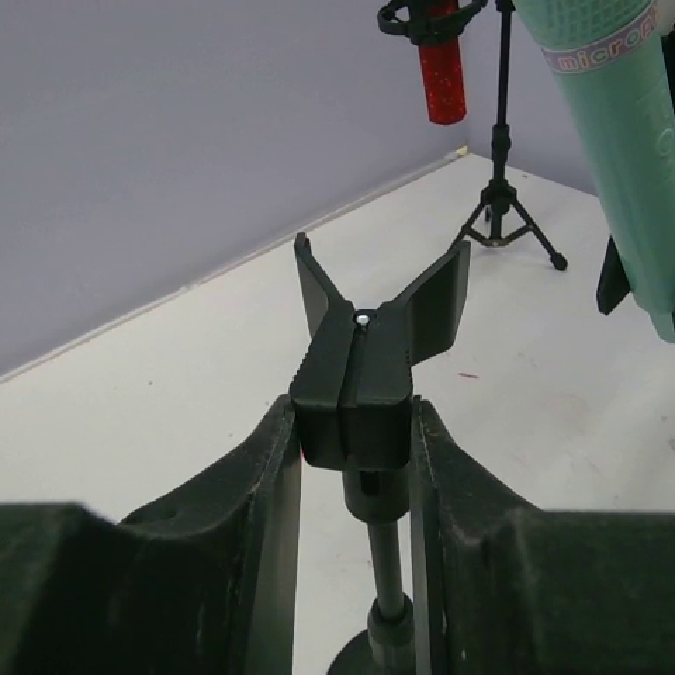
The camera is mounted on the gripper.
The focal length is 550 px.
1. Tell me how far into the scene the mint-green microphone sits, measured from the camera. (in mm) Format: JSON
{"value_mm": 173}
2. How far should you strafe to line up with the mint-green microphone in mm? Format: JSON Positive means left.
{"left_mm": -75}
